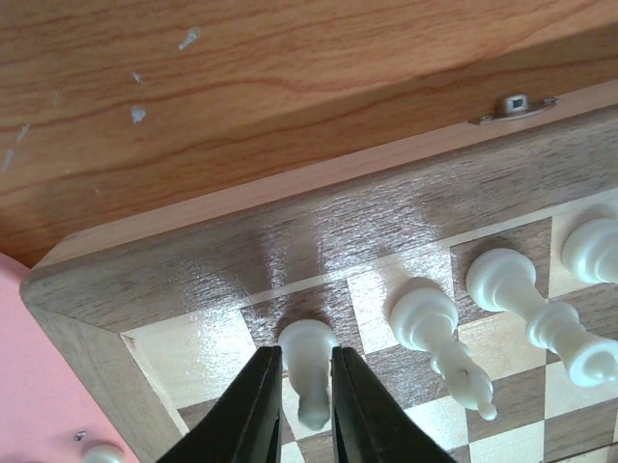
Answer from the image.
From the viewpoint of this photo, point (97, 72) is 0.10 m away.
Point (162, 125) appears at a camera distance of 0.11 m.
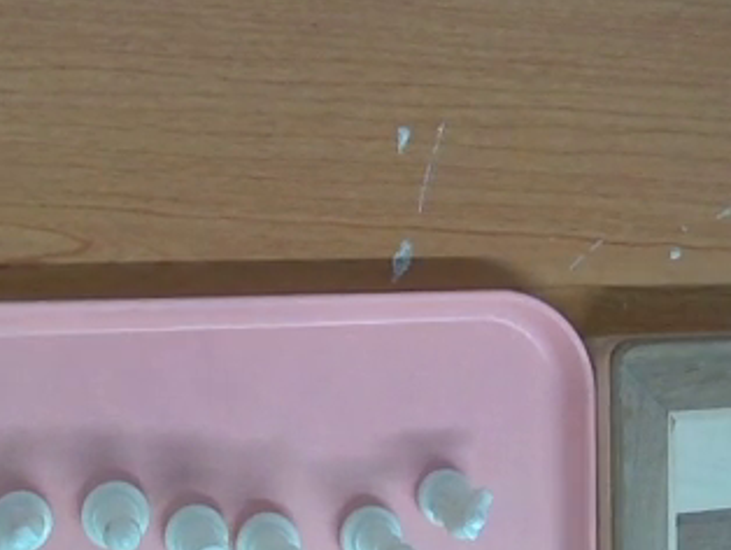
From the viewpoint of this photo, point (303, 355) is 0.28 m away.
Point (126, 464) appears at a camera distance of 0.26 m.
